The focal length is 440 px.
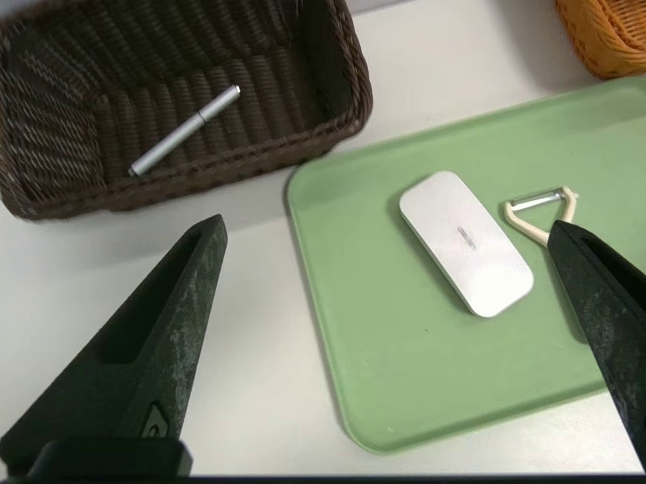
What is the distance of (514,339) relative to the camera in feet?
1.187

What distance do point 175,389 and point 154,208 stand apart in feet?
1.263

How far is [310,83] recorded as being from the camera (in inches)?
17.46

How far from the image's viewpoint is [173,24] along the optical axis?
414 mm

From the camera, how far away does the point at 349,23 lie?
35.3 cm

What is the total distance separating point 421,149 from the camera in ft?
1.387

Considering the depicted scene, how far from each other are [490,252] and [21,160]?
389mm

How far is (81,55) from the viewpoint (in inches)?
16.71

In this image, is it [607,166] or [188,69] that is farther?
[188,69]

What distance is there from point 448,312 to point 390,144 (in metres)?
0.170

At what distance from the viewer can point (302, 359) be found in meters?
0.382

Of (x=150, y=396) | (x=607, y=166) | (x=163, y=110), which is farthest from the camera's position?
(x=163, y=110)

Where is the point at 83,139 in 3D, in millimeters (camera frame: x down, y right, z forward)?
(-99, -231, 434)

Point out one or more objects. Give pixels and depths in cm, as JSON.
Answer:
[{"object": "white oval plastic case", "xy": [467, 243], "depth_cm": 35.9}, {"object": "green tray", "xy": [393, 376], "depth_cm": 36.6}]

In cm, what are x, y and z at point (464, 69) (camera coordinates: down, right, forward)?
(-18.2, 15.0, 44.8)

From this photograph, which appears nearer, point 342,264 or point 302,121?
point 342,264

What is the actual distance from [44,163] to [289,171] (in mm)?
209

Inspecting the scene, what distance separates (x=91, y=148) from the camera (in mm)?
438
